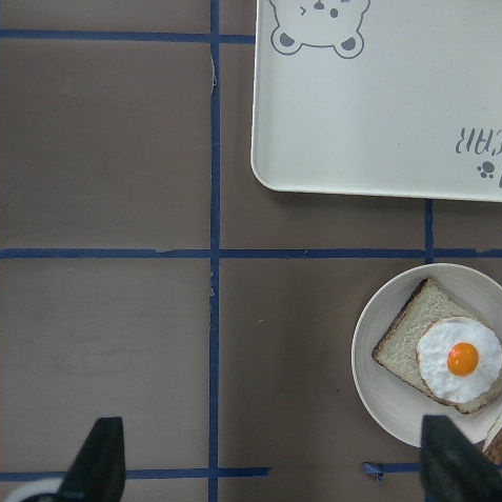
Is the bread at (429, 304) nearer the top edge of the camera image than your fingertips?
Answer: Yes.
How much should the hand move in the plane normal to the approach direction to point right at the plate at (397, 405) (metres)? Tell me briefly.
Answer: Shift 0.167 m right and 0.148 m down.
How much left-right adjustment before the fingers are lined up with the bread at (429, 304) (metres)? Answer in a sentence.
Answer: Seen from the wrist camera, the bread at (429, 304) is offset from the fingertips by 0.199 m right.
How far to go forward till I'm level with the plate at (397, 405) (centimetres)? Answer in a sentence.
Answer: The remaining forward travel before the fingers are even with the plate at (397, 405) is 35.8 cm.
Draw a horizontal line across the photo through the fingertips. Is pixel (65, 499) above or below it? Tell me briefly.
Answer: In the photo, pixel (65, 499) is below the fingertips.
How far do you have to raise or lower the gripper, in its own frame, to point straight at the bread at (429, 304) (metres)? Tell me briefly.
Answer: Shift 0.037 m down.
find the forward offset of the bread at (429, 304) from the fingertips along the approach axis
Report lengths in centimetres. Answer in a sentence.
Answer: For the fingertips to be even with the bread at (429, 304), the arm must advance 36.4 cm.
